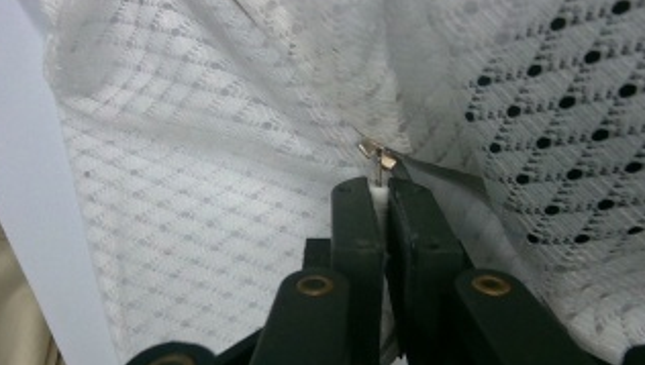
So how far away from us is pixel (499, 290) in this picture? Reply in plain English. -> Close to 0.059 m.
So how far away from us is pixel (233, 186) in this picture? Reply in plain English. -> Close to 0.128 m.
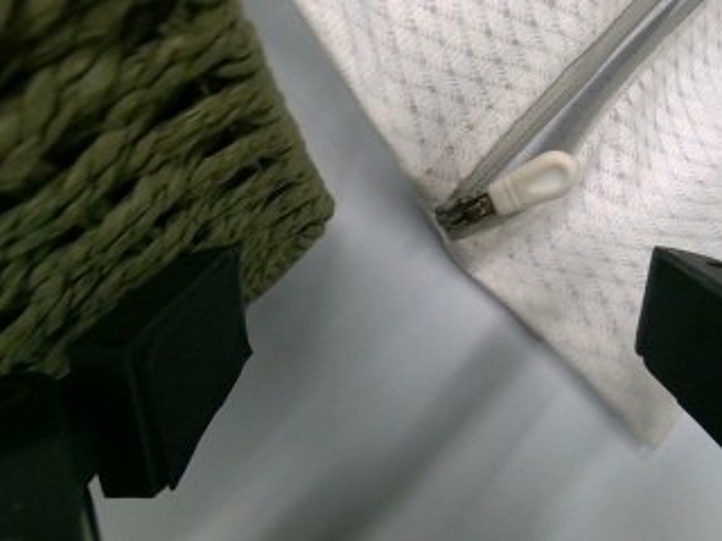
So how far away from us is pixel (411, 120) in this picture? Reply in plain English. -> Close to 0.119 m.
So how far away from us is pixel (247, 125) in this picture? Reply in plain English. -> Close to 0.076 m.
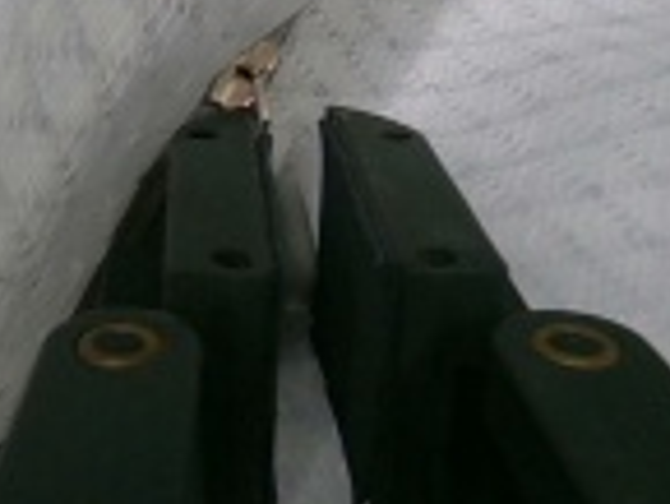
So how far away from us is pixel (501, 196) in this picture? Reply in plain English. -> Close to 0.115 m.
So how far away from us is pixel (270, 53) in this picture? Reply in plain English. -> Close to 0.109 m.
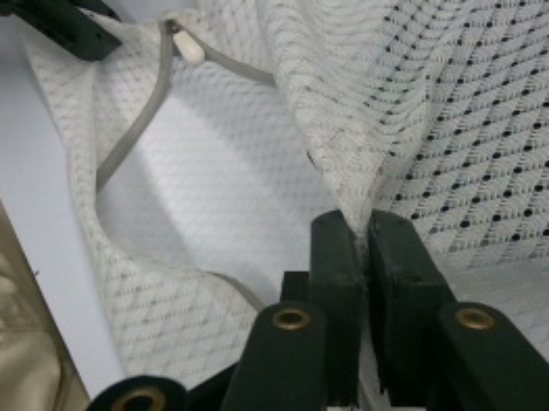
So how far away from us is pixel (132, 49) in this picture? Reply in plain English. -> Close to 0.252 m.
So how far away from us is pixel (266, 115) in this picture? Reply in plain English. -> Close to 0.221 m.
